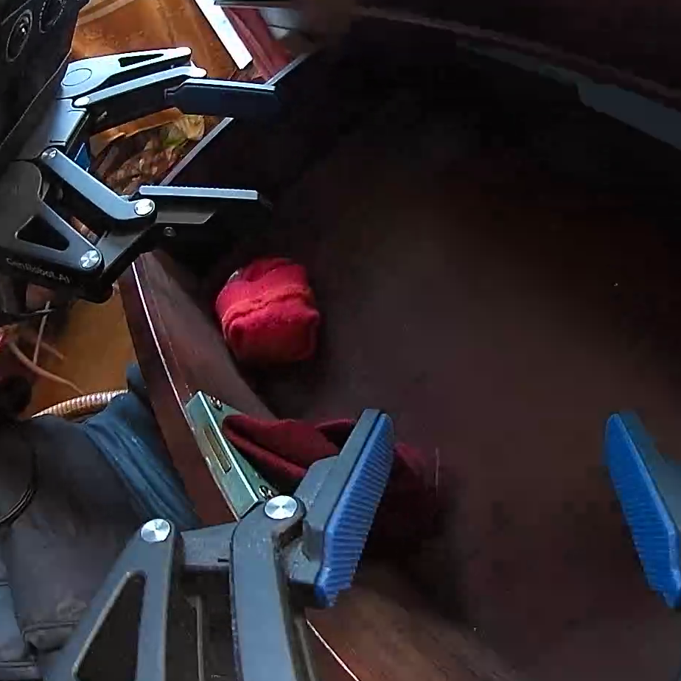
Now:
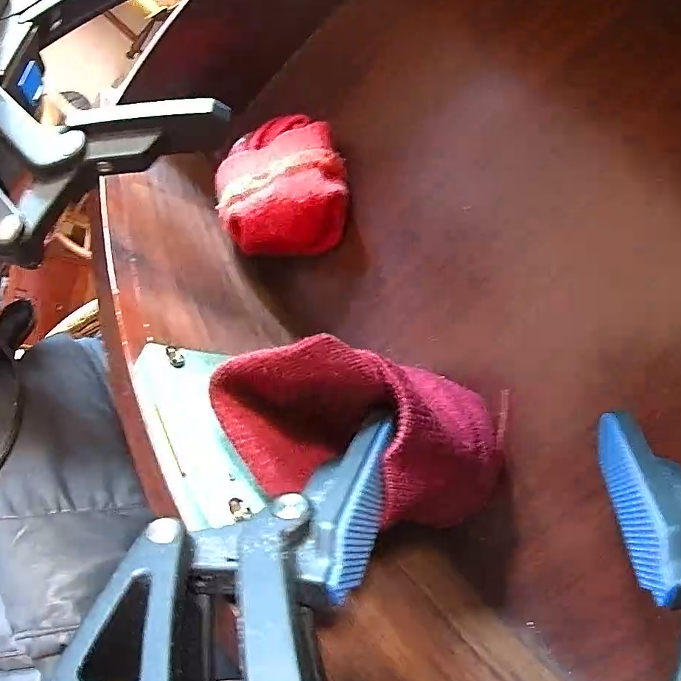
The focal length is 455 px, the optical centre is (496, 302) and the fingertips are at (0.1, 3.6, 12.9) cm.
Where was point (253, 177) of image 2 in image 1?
[251, 301]
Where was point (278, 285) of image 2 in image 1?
[257, 390]
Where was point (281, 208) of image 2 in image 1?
[274, 324]
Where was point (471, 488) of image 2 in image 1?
[421, 515]
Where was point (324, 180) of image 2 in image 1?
[305, 307]
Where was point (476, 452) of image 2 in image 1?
[423, 486]
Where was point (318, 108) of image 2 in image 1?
[294, 256]
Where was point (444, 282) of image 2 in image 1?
[393, 381]
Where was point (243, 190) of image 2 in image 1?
[244, 309]
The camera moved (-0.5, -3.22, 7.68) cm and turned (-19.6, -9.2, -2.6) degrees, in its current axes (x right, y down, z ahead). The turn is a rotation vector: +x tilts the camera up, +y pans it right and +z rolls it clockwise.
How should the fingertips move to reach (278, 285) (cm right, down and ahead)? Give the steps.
Same point in image 1: (257, 390)
Lens distortion: too large to triangulate
Estimated depth ~ 18.3 cm
Right of the camera ~ -9.6 cm
Down from the camera ~ -0.7 cm
From the fingertips = (right, down, depth) - fingertips = (-9.6, -0.7, 18.3) - (0.1, 3.6, 12.9) = (-9.7, -4.3, 5.4) cm
Would the fingertips close on that exact spot? no
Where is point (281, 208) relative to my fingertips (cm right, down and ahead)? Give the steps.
Same point in image 1: (274, 324)
Lens distortion: too large to triangulate
Estimated depth ~ 15.4 cm
Right of the camera ~ -8.1 cm
Down from the camera ~ -3.5 cm
From the fingertips = (right, down, depth) - fingertips = (-8.1, -3.5, 15.4) - (0.1, 3.6, 12.9) = (-8.2, -7.1, 2.5) cm
Would the fingertips close on that exact spot? no
